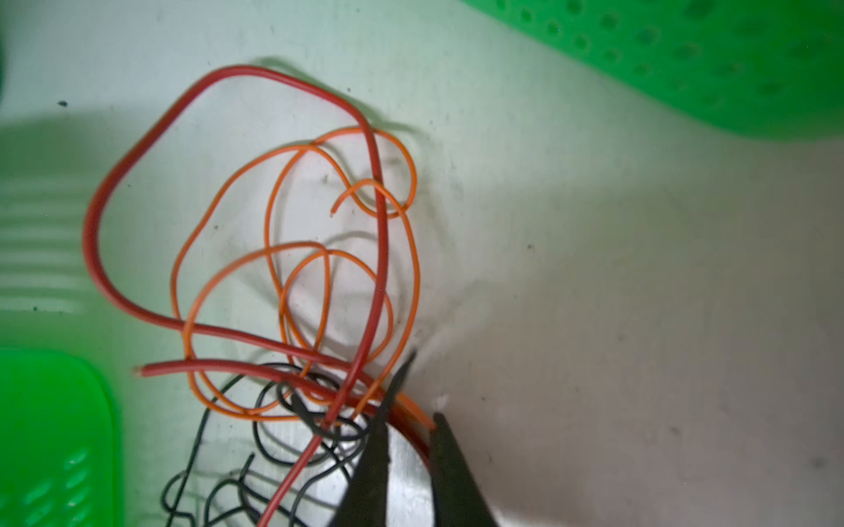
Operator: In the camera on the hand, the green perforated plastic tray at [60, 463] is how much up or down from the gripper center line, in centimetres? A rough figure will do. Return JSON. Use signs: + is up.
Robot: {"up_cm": -3}
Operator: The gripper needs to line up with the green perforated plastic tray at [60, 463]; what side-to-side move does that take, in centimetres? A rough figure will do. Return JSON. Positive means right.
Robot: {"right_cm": -13}
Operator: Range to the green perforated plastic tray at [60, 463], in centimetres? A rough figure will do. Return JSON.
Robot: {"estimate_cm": 11}
